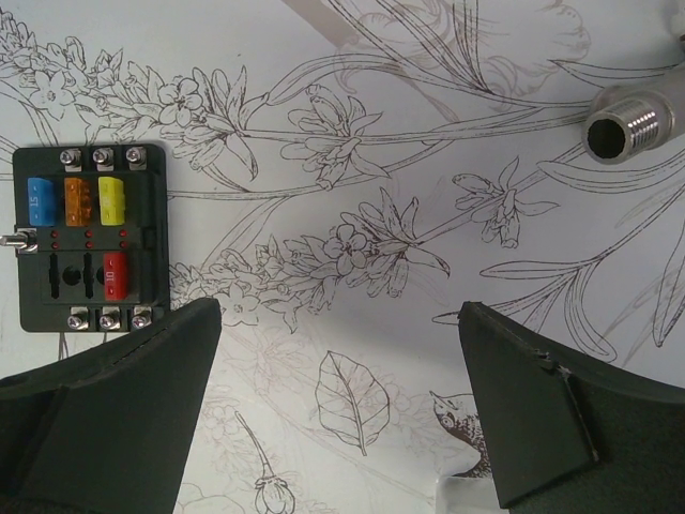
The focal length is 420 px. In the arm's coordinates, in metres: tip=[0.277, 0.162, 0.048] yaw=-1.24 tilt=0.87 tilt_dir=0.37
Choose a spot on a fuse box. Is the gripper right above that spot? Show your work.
Fuse box: at (89, 240)
Going straight down, the gripper lands at: (338, 298)
Gap right in the image ≈ -0.103 m
Gap up in the image ≈ 0.026 m
Image right, in the arm's axes = (cos(yaw), sin(yaw)) = (cos(-1.24), sin(-1.24)) = (0.325, -0.946)
Image up, in the arm's axes = (-sin(yaw), cos(yaw)) = (0.946, 0.325)
Move = gap right · image right + gap up · image up = -0.103 · (0.325, -0.946) + 0.026 · (0.946, 0.325) = (-0.009, 0.106) m
Goal = tip + move = (0.277, 0.162) + (-0.009, 0.106) = (0.268, 0.268) m
Length of the move = √((-0.009)² + 0.106²) = 0.106 m
Lined up (within 0.02 m)? 0.106 ≥ 0.02, so no
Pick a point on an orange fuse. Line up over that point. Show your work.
Orange fuse: at (77, 187)
Going straight down, the gripper lands at: (338, 298)
Gap right in the image ≈ -0.101 m
Gap up in the image ≈ 0.046 m
Image right, in the arm's axes = (cos(yaw), sin(yaw)) = (cos(-1.24), sin(-1.24)) = (0.325, -0.946)
Image up, in the arm's axes = (-sin(yaw), cos(yaw)) = (0.946, 0.325)
Move = gap right · image right + gap up · image up = -0.101 · (0.325, -0.946) + 0.046 · (0.946, 0.325) = (0.011, 0.110) m
Goal = tip + move = (0.277, 0.162) + (0.011, 0.110) = (0.288, 0.272) m
Length of the move = √(0.011² + 0.110²) = 0.111 m
Lined up before the move (within 0.02 m)? 0.111 ≥ 0.02, so no
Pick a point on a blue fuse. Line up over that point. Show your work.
Blue fuse: at (41, 190)
Going straight down, the gripper lands at: (338, 298)
Gap right in the image ≈ -0.117 m
Gap up in the image ≈ 0.045 m
Image right, in the arm's axes = (cos(yaw), sin(yaw)) = (cos(-1.24), sin(-1.24)) = (0.325, -0.946)
Image up, in the arm's axes = (-sin(yaw), cos(yaw)) = (0.946, 0.325)
Move = gap right · image right + gap up · image up = -0.117 · (0.325, -0.946) + 0.045 · (0.946, 0.325) = (0.005, 0.125) m
Goal = tip + move = (0.277, 0.162) + (0.005, 0.125) = (0.282, 0.287) m
Length of the move = √(0.005² + 0.125²) = 0.125 m
Lined up before the move (within 0.02 m)? 0.125 ≥ 0.02, so no
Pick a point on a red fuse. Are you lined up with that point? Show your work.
Red fuse: at (115, 259)
Going straight down, the gripper lands at: (338, 298)
Gap right in the image ≈ -0.087 m
Gap up in the image ≈ 0.018 m
Image right, in the arm's axes = (cos(yaw), sin(yaw)) = (cos(-1.24), sin(-1.24)) = (0.325, -0.946)
Image up, in the arm's axes = (-sin(yaw), cos(yaw)) = (0.946, 0.325)
Move = gap right · image right + gap up · image up = -0.087 · (0.325, -0.946) + 0.018 · (0.946, 0.325) = (-0.011, 0.088) m
Goal = tip + move = (0.277, 0.162) + (-0.011, 0.088) = (0.266, 0.250) m
Length of the move = √((-0.011)² + 0.088²) = 0.089 m
Lined up (within 0.02 m)? 0.089 ≥ 0.02, so no
